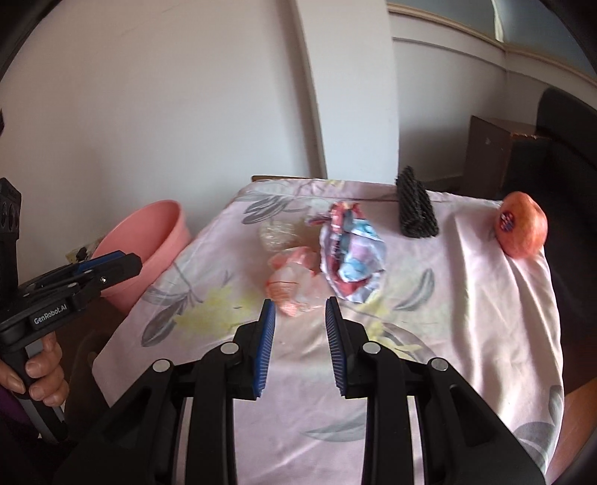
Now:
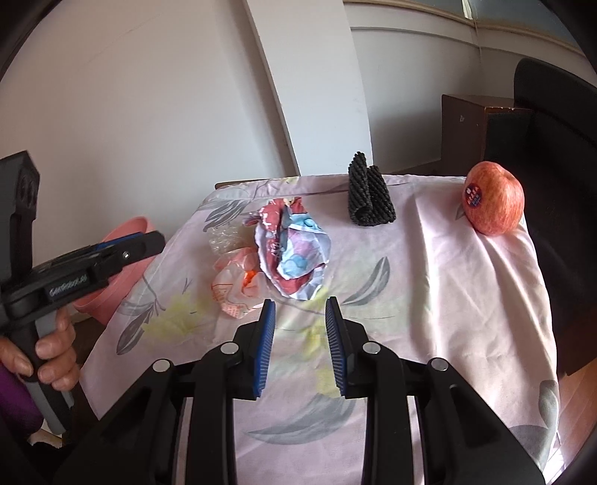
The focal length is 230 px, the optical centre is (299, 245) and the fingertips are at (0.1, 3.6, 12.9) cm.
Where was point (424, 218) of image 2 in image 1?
[463, 236]
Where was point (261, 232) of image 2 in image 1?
[325, 234]
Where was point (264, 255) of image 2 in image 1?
[326, 256]
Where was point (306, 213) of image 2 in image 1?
[364, 220]
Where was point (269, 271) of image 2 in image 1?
[328, 273]
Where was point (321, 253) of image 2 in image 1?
[379, 259]
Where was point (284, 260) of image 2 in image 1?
[344, 263]
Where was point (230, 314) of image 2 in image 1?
[286, 312]
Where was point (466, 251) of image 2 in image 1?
[496, 270]
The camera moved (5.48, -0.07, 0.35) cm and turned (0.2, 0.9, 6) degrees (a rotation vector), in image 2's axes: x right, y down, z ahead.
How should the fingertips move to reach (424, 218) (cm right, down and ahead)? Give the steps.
In image 1: (463, 236)
Lens distortion: too large to triangulate
Estimated depth ≈ 23.1 cm
Right of the camera ≈ 14.1 cm
Down from the camera ≈ -3.1 cm
From the fingertips = (right, down, depth) - fingertips = (14.1, -3.1, 23.1) - (0.1, 3.6, 12.9) = (14.0, -6.7, 10.2) cm
Between the fingers? no
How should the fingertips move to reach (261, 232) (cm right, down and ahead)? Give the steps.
In image 1: (325, 234)
Lens distortion: small
Without the rotation = (325, 234) rotated by (-0.2, -0.9, -6) degrees = (320, 232)
Shift in x = 320 - 261 = 59 px
Pixels from centre = 320 - 299 = 21 px
Depth = (focal length × move right - pixels from centre × move ahead) / shift = (230 × 5.48 - 21 × 0.35) / 59 = (1260.4 - 7.35) / 59 = 1253.05 / 59 = 21.2 cm
Right of the camera = (x - centre x) × depth / focal length = (261 - 299) × 21.2 / 230 = -3.5 cm
Down from the camera = (y - centre y) × depth / focal length = (232 - 245) × 21.2 / 230 = -1.2 cm
From the fingertips = (right, down, depth) - fingertips = (-3.5, -1.2, 21.2) - (0.1, 3.6, 12.9) = (-3.6, -4.8, 8.3) cm
Between the fingers? no
